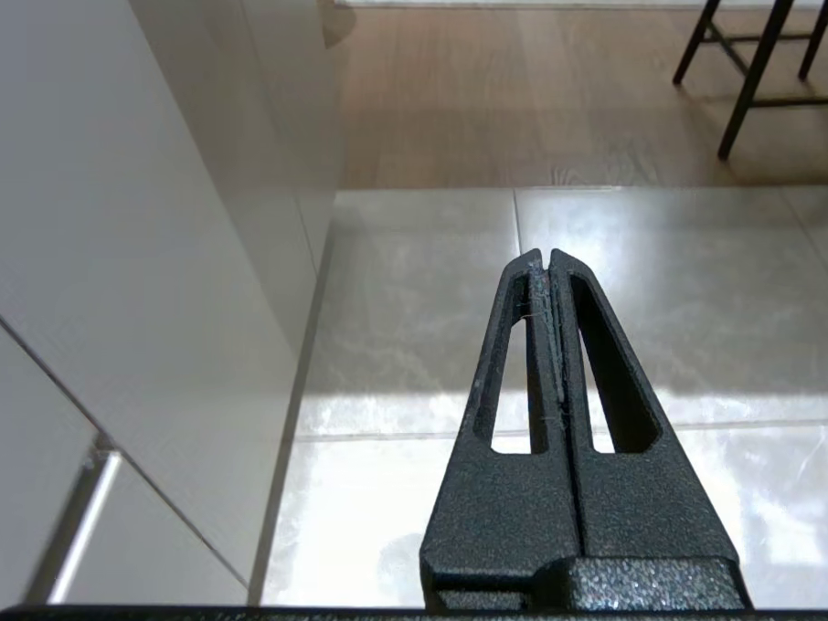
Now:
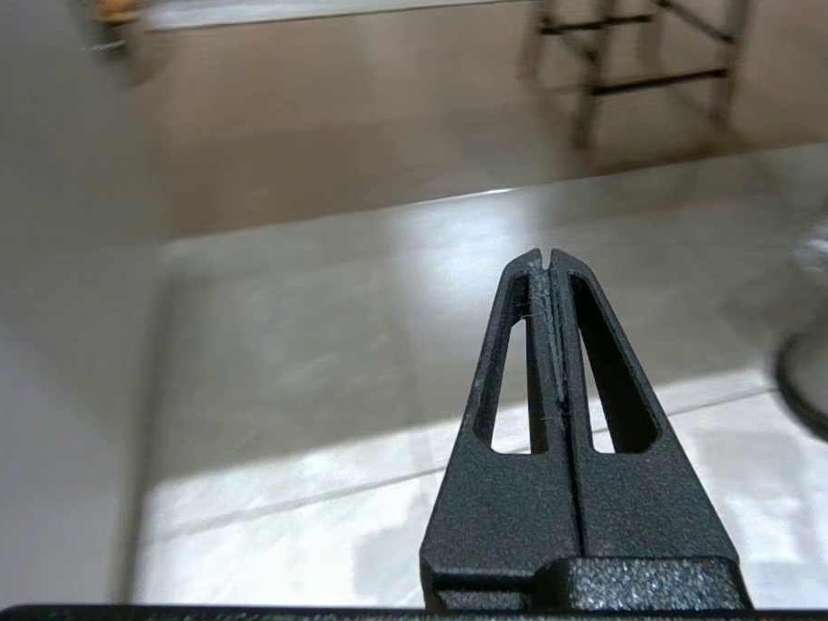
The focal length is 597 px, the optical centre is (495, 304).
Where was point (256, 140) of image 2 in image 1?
[415, 112]
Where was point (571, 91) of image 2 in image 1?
[721, 102]
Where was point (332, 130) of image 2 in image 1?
[484, 111]
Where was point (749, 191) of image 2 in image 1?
out of view
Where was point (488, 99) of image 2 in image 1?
[635, 100]
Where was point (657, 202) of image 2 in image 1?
[795, 220]
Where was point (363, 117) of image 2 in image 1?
[514, 103]
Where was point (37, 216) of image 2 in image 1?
[268, 145]
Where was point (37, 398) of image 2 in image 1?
[251, 293]
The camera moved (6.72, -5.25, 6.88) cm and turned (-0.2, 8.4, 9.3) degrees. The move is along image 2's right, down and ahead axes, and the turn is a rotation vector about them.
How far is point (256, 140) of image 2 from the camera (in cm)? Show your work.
Match in image 1: (415, 112)
Lens distortion: small
With the camera's turn undone = (415, 112) rotated by (0.2, -8.4, -9.3) degrees = (292, 126)
Parallax in x = 292 - 256 = 36 px
Pixels from centre = 292 - 495 = -203 px
Depth = (focal length * move right - pixels from centre * move ahead) / parallax = (597 * 6.72 - (-203) * 6.88) / 36 = (4011.84 - (-1396.64)) / 36 = 5408.48 / 36 = 150.2 cm
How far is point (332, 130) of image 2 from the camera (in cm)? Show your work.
Match in image 1: (484, 111)
Lens distortion: small
With the camera's turn undone = (484, 111) rotated by (0.2, -8.4, -9.3) degrees = (364, 117)
Parallax in x = 364 - 332 = 32 px
Pixels from centre = 364 - 495 = -131 px
Depth = (focal length * move right - pixels from centre * move ahead) / parallax = (597 * 6.72 - (-131) * 6.88) / 32 = (4011.84 - (-901.28)) / 32 = 4913.12 / 32 = 153.5 cm
